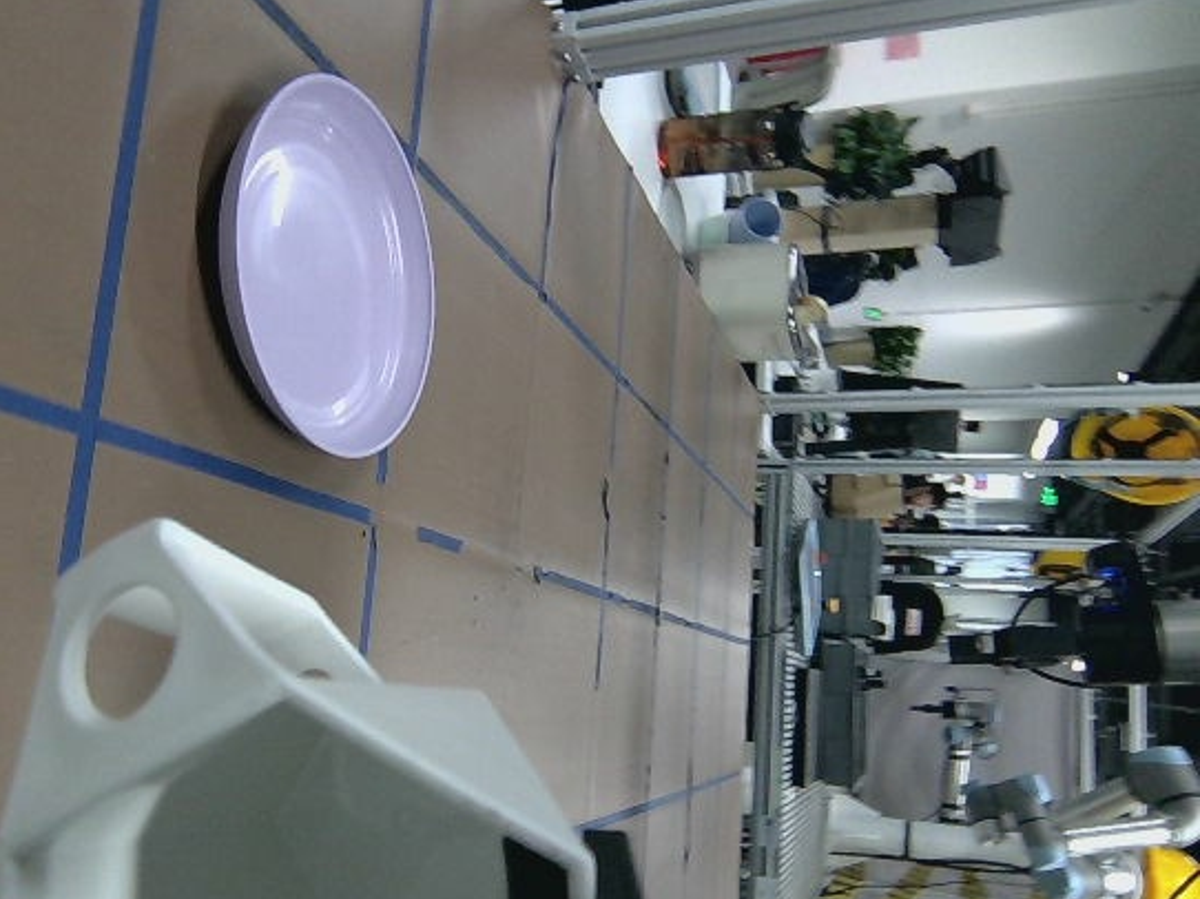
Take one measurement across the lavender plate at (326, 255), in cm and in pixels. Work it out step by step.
Actual span ≈ 19.7 cm
Edge pixels: (326, 76), (326, 450)
Span in pixels = 450 - 76 = 374 px
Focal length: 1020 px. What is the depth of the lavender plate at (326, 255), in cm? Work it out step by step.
Distance = focal length * actual span / span in pixels = 1020 * 19.7 / 374 = 53.7 cm
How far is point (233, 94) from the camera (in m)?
0.494
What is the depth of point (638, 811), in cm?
123.3
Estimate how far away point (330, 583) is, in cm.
58.8
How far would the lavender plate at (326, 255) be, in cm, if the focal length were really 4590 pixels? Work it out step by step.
Distance = focal length * actual span / span in pixels = 4590 * 19.7 / 374 = 241.8 cm
